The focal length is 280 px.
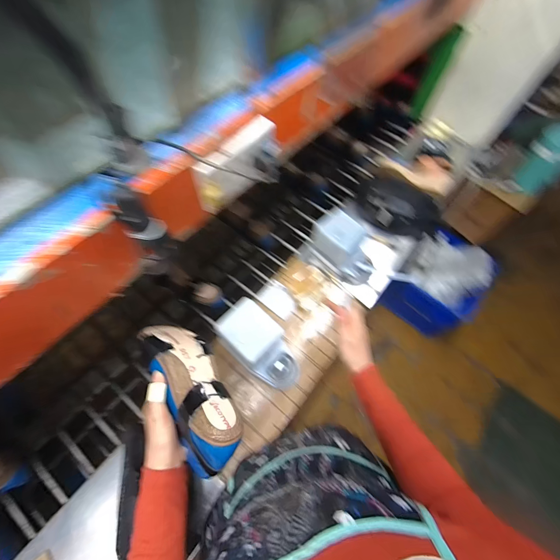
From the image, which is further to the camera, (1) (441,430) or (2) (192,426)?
(1) (441,430)

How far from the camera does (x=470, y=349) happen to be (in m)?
1.852

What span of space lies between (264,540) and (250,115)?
1.402 ft

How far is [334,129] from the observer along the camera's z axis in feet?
3.417

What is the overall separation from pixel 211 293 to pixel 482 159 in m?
1.223

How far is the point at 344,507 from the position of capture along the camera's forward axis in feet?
0.819

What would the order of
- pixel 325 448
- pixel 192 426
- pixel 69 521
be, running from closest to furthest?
1. pixel 192 426
2. pixel 325 448
3. pixel 69 521

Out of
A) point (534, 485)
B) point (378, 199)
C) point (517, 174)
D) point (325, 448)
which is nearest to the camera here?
point (325, 448)

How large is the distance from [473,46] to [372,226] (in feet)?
2.177

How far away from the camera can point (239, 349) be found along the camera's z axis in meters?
0.559

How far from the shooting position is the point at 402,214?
82.1 cm

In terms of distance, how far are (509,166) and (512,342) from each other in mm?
1189

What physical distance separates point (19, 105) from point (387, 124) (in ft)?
4.250

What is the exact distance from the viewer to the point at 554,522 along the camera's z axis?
1245mm

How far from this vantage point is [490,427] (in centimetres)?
141.0

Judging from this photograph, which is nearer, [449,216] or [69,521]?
[69,521]

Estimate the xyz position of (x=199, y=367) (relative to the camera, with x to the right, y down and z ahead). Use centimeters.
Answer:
(-11.7, 12.8, 40.6)

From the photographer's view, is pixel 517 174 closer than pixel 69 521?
No

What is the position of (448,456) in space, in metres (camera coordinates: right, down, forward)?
(0.820, 0.861, 1.353)

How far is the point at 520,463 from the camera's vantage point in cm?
136.5

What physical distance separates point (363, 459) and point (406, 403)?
1.198 metres

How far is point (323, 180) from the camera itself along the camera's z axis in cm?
90.3

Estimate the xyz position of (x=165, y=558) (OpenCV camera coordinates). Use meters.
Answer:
(-0.135, 0.329, 0.329)
